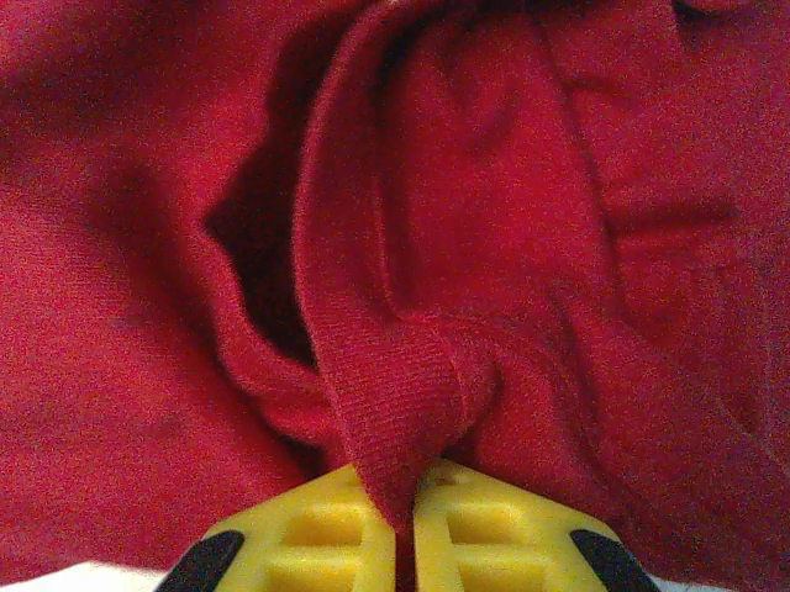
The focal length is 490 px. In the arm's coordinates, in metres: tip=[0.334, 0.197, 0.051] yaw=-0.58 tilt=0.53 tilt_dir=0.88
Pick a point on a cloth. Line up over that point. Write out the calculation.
Cloth: at (316, 234)
Going straight down, the gripper lands at: (399, 458)
Offset right in the picture ≈ -0.017 m
Offset up in the picture ≈ 0.048 m
Picture right, in the arm's axes = (cos(yaw), sin(yaw)) = (cos(-0.58), sin(-0.58)) = (0.836, -0.548)
Picture up, in the arm's axes = (-sin(yaw), cos(yaw)) = (0.548, 0.836)
Move = offset right × picture right + offset up × picture up = -0.017 × (0.836, -0.548) + 0.048 × (0.548, 0.836) = (0.012, 0.049) m
New position = tip + move = (0.334, 0.197) + (0.012, 0.049) = (0.346, 0.246) m
Distance to move = √(0.012² + 0.049²) = 0.050 m
Lined up already (within 0.02 m)? 0.050 ≥ 0.02, so no
